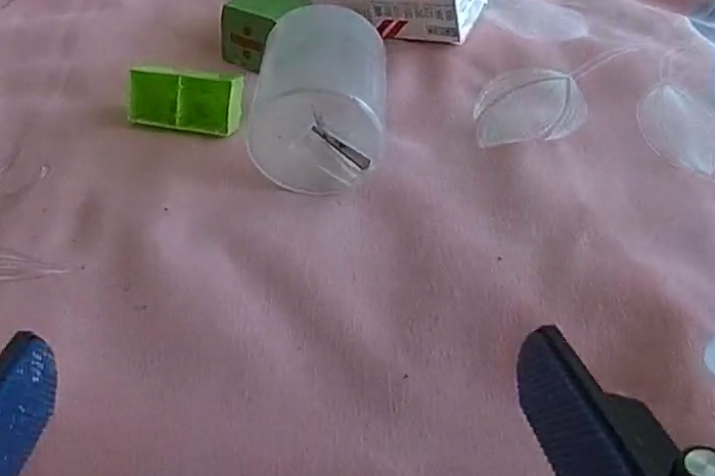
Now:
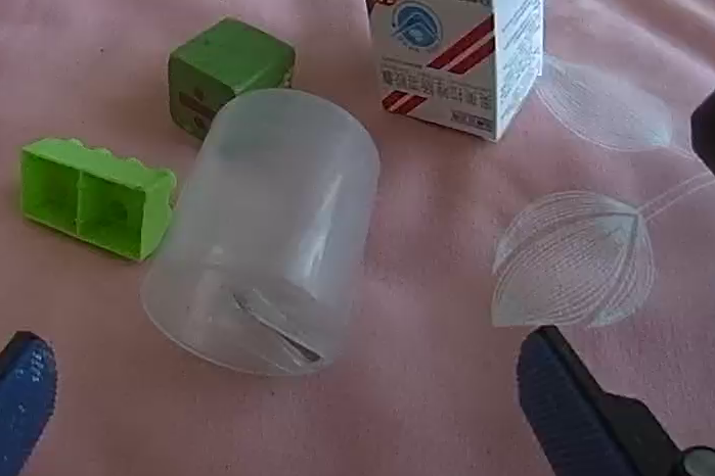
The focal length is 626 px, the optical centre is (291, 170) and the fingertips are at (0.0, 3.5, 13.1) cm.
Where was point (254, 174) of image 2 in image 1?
[315, 53]
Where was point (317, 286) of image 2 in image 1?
[365, 109]
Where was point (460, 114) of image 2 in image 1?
[433, 28]
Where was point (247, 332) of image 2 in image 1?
[319, 156]
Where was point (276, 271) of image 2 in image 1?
[340, 99]
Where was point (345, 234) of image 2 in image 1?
[377, 91]
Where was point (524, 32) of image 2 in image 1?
out of view
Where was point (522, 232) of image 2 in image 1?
[489, 96]
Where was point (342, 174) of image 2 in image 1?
[370, 52]
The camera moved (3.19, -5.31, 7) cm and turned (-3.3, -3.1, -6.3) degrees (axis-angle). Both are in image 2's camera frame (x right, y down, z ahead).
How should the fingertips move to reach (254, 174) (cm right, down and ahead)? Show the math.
Same point in image 1: (315, 53)
Lens distortion: small
Without the rotation = (315, 53) rotated by (3.3, 3.1, 6.3) degrees = (364, 20)
Parallax in y = 20 - 174 = -154 px
Pixels from centre = 20 - 170 = -150 px
Depth = (focal length * move down - pixels from centre * move ahead) / parallax = (626 * (-5.31) - (-150) * 7) / (-154) = (-3324.06 - (-1050)) / (-154) = -2274.06 / (-154) = 14.8 cm
Right of the camera = (x - centre x) * depth / focal length = (254 - 291) * 14.8 / 626 = -0.9 cm
Down from the camera = (y - centre y) * depth / focal length = (174 - 170) * 14.8 / 626 = 0.1 cm
Offset = (right, down, depth) - fingertips = (-0.9, 0.1, 14.8) - (0.0, 3.5, 13.1) = (-0.9, -3.4, 1.7) cm
If I closed now, would that point be between the fingertips? no
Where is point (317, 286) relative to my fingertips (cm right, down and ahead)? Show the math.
Same point in image 1: (365, 109)
Lens distortion: small
Without the rotation = (365, 109) rotated by (3.3, 3.1, 6.3) degrees = (409, 82)
Parallax in y = 82 - 286 = -204 px
Pixels from centre = 82 - 170 = -88 px
Depth = (focal length * move down - pixels from centre * move ahead) / parallax = (626 * (-5.31) - (-88) * 7) / (-204) = (-3324.06 - (-616)) / (-204) = -2708.06 / (-204) = 13.3 cm
Right of the camera = (x - centre x) * depth / focal length = (317 - 291) * 13.3 / 626 = 0.6 cm
Down from the camera = (y - centre y) * depth / focal length = (286 - 170) * 13.3 / 626 = 2.5 cm
Offset = (right, down, depth) - fingertips = (0.6, 2.5, 13.3) - (0.0, 3.5, 13.1) = (0.6, -1.0, 0.2) cm
If I closed now, would that point be between the fingertips? yes
